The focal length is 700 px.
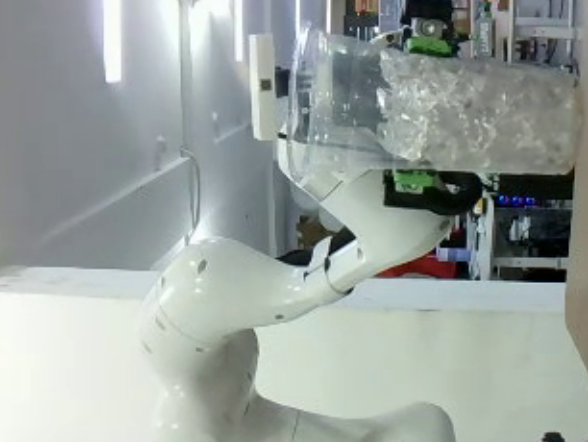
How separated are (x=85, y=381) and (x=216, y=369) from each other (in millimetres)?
1354

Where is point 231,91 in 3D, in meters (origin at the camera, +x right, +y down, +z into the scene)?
(-0.497, -1.009, 5.271)

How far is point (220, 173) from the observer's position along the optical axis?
5.097m

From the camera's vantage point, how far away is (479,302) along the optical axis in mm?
1944

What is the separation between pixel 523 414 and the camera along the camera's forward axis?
6.265ft

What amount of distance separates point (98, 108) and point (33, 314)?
1378mm

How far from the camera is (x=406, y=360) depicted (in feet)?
6.376

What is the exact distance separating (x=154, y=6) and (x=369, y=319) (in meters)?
2.543

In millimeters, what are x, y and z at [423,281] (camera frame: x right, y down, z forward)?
(410, 192, 2140)

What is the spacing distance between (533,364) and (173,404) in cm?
136.5

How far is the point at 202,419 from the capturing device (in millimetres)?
822

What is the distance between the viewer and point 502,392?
1909 mm

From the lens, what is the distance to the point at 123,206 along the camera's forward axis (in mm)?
3426

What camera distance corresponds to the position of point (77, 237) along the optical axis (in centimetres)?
291.8

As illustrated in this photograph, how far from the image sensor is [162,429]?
0.833 meters

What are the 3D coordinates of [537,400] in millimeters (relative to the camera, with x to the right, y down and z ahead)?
(717, 533, 1895)
